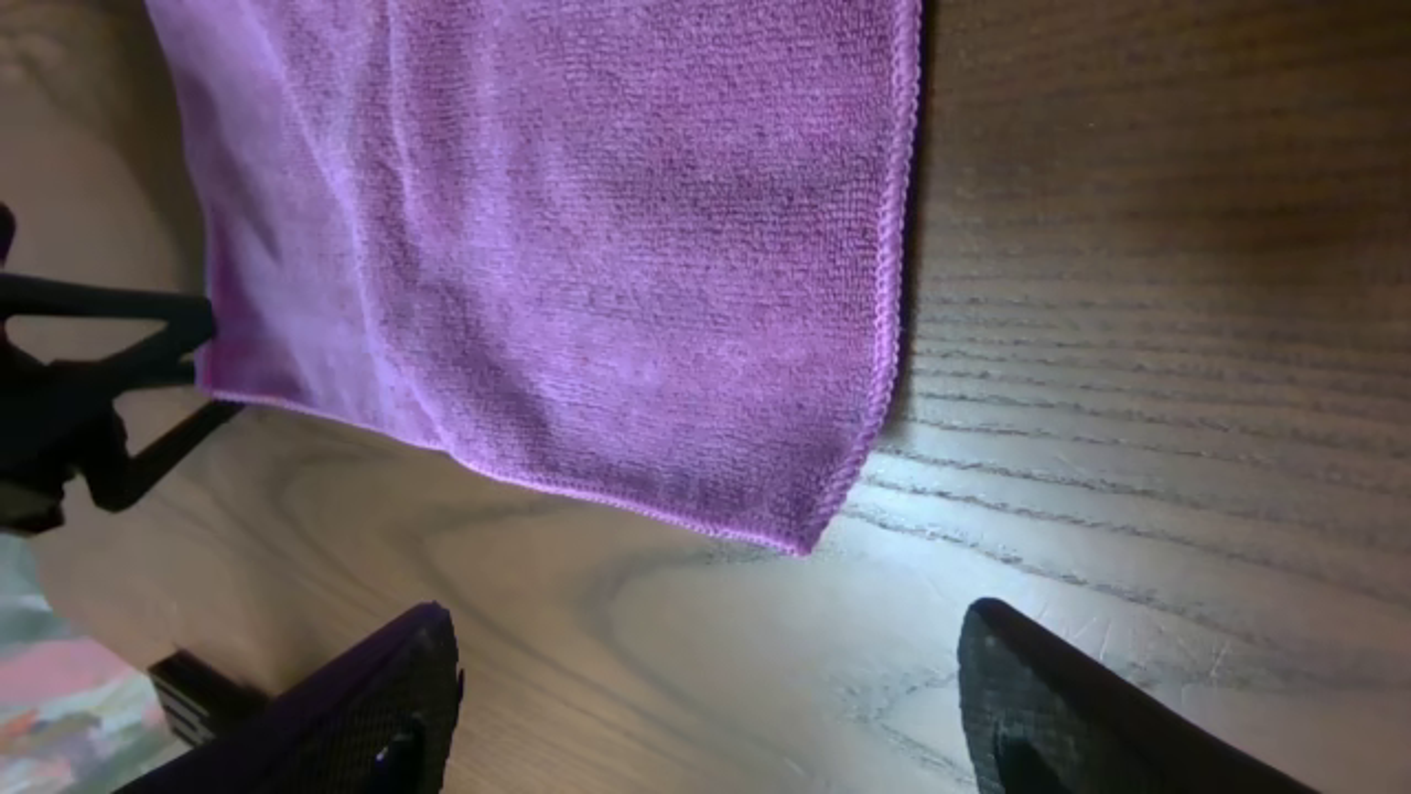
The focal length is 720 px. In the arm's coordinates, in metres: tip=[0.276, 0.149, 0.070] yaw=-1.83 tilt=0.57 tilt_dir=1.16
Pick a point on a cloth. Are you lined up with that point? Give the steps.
Cloth: pixel (556, 197)
Where the gripper would land: (897, 443)
Offset right in the picture ≈ -0.097 m
Offset up in the picture ≈ 0.049 m
Picture right, in the arm's axes = (cos(yaw), sin(yaw)) = (cos(-1.83), sin(-1.83)) = (-0.256, -0.967)
Picture up, in the arm's axes = (-sin(yaw), cos(yaw)) = (0.967, -0.256)
Move = offset right * picture right + offset up * picture up = -0.097 * (-0.256, -0.967) + 0.049 * (0.967, -0.256) = (0.072, 0.081) m
Goal = tip + move = (0.276, 0.149) + (0.072, 0.081) = (0.348, 0.230) m
Distance to move = sqrt(0.072^2 + 0.081^2) = 0.108 m
Lined up (within 0.02 m)? 0.108 >= 0.02, so no
